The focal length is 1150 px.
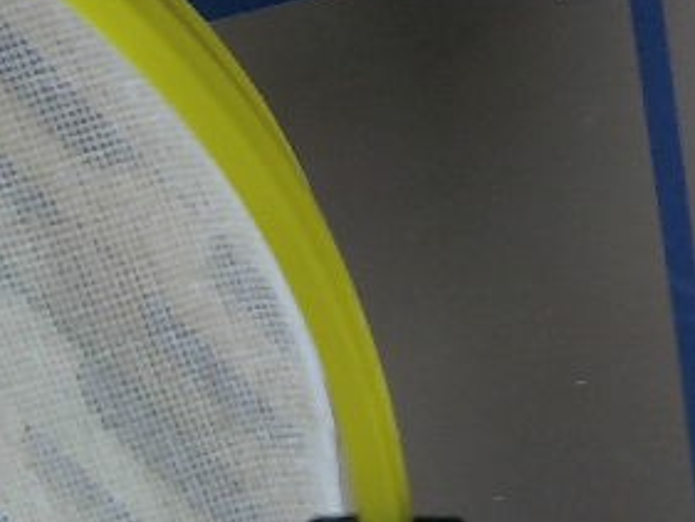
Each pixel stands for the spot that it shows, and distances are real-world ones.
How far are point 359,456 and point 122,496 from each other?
5.7 cm

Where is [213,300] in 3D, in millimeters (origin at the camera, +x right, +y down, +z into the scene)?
(-20, 6, 172)

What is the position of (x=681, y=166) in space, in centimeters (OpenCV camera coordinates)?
(10.5, -3.0, 36.4)

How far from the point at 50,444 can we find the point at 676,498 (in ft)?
0.920

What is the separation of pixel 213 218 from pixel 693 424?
0.918 feet

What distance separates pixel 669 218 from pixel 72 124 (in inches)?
9.90

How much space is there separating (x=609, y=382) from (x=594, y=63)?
0.359 feet

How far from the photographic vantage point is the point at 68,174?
0.553ft

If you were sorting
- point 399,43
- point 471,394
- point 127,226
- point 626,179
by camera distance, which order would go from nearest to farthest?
point 127,226 → point 399,43 → point 626,179 → point 471,394

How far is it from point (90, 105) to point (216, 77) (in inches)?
1.27

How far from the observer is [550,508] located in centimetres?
40.7

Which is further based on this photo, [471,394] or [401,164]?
[471,394]

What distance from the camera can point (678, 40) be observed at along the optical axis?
0.348 m

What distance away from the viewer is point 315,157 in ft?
1.145

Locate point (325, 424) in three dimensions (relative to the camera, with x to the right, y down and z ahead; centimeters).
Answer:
(-0.3, 2.4, 17.2)

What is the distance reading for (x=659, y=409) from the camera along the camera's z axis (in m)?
0.397

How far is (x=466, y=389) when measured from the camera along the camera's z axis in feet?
1.267

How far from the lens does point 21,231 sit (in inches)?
6.92

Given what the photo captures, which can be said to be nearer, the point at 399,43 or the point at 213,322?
the point at 213,322

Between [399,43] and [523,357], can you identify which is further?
[523,357]

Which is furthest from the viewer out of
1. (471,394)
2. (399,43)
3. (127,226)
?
(471,394)

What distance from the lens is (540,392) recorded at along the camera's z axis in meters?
0.390

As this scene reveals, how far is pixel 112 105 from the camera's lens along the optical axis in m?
0.159
